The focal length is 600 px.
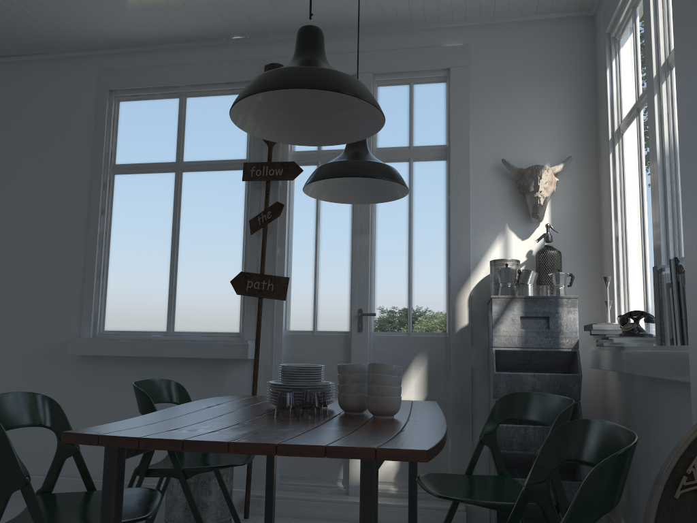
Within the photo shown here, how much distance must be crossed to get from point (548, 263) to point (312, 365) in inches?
81.4

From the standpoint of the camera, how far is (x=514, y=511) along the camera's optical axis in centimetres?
197

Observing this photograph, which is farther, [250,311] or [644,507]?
[250,311]

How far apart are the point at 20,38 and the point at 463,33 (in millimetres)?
3608

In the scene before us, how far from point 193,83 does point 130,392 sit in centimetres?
254

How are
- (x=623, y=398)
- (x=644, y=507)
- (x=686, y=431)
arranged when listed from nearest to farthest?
(x=686, y=431), (x=644, y=507), (x=623, y=398)

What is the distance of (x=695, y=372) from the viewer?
2085 millimetres

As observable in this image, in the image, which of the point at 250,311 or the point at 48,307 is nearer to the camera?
the point at 250,311

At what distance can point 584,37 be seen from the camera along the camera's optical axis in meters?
4.43

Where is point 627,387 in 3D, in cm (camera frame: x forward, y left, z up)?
(358, -166, -68)

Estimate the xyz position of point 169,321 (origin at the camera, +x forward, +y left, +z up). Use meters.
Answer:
(4.81, 1.43, -0.39)

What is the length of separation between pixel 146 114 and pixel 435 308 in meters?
2.91

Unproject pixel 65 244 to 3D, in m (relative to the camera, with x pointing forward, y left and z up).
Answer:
(5.01, 2.35, 0.23)

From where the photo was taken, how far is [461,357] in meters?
4.29

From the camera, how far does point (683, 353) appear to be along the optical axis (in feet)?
7.26

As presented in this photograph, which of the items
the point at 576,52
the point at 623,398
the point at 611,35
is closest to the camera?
the point at 623,398

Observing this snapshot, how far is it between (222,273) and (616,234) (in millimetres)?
2881

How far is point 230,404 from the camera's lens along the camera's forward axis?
108 inches

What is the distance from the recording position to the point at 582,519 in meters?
1.37

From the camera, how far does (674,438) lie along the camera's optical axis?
2803mm

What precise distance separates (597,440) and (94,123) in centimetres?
471

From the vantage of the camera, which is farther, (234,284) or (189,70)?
(189,70)

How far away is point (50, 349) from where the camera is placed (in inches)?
194
